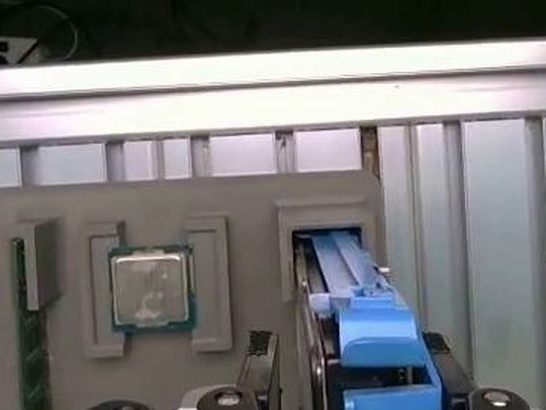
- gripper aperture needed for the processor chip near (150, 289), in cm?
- 3.6 centimetres.
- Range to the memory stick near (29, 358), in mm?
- 247 millimetres.
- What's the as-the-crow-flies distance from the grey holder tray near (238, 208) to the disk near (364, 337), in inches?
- 6.0 inches.
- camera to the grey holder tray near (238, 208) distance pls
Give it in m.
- 0.269 metres.
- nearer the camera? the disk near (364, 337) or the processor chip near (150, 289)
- The disk.
